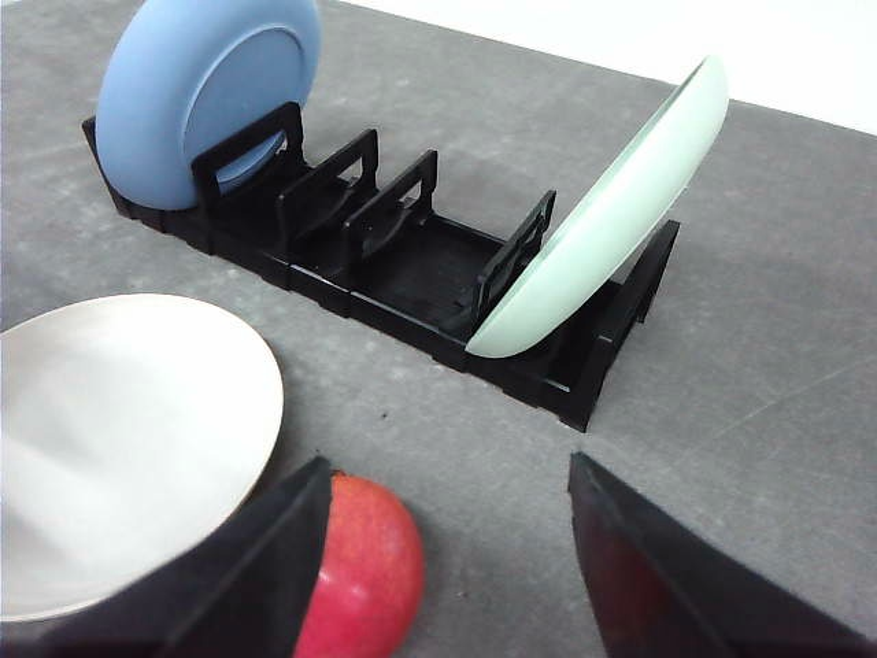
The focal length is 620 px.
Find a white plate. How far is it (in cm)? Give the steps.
Pixel: (604, 229)
Endpoints: (498, 357), (725, 82)
Apparent size = √((725 - 498)² + (357 - 82)²) = 357 px
Real size ≈ 16.0 cm
Distance from the camera = focal length · real size / apparent size = 620 · 16.0 / 357 = 27.8 cm
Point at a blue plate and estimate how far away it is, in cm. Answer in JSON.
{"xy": [199, 67], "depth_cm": 35.6}
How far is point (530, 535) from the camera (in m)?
0.320
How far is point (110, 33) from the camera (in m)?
0.722
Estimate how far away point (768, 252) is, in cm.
48.3
